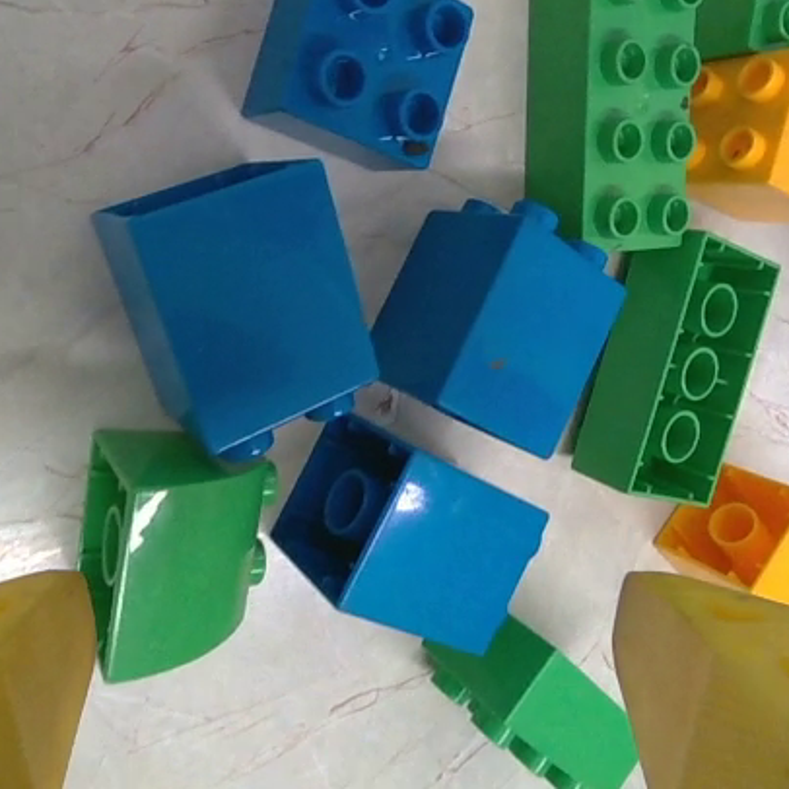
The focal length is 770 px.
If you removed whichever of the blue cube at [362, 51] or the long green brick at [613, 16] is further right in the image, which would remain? the blue cube
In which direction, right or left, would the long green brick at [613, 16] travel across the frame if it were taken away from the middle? right
